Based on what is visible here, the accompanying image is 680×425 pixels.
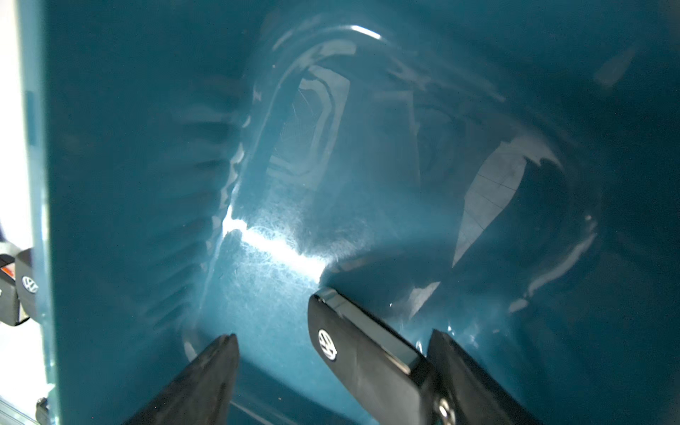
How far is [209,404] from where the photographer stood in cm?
8.0

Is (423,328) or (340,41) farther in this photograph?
(423,328)

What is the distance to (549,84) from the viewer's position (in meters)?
0.076

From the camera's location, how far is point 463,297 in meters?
0.111

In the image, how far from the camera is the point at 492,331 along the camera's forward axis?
11.2 centimetres

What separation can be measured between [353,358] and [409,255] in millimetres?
48

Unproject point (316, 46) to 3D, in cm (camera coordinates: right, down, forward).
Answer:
(-0.5, -5.8, 9.0)

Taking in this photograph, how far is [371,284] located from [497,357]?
0.066 m

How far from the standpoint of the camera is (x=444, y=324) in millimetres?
118

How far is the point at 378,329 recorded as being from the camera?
0.312 feet

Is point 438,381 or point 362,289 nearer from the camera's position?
point 438,381

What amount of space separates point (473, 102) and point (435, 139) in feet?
0.054

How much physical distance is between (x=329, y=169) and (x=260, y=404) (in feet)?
0.544

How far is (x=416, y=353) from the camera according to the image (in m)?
0.085

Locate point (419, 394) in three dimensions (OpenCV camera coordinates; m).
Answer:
(0.028, 0.054, 0.075)

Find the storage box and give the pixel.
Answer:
(129, 166)

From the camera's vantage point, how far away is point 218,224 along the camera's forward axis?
5.06 inches
